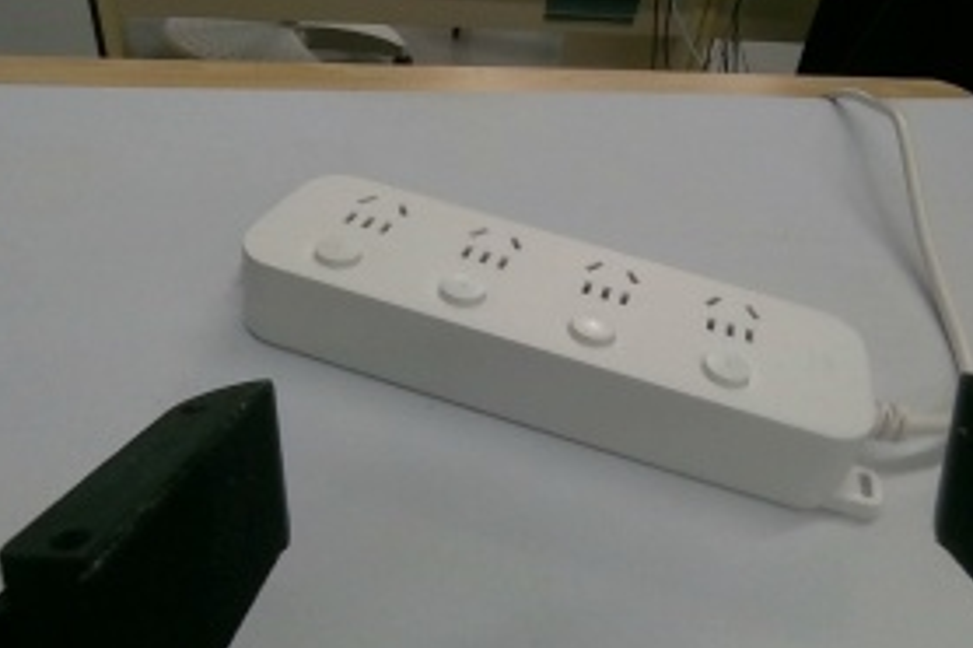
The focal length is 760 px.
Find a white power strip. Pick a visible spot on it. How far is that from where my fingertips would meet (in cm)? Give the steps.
Where the fingertips would meet: pixel (593, 418), depth: about 11.4 cm
White power strip: pixel (656, 362), depth: about 22.7 cm
Forward = object depth - fingertip depth = 22.7 - 11.4 = 11.3 cm
Right of the fingertips: about 2.8 cm
Down from the fingertips: about -0.9 cm
Distance = sqrt(forward^2 + right^2 + down^2) = sqrt(11.3^2 + 2.8^2 + (-0.9)^2) = 11.7 cm
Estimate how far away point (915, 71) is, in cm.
129.7
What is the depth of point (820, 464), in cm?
21.9
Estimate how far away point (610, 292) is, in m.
0.252
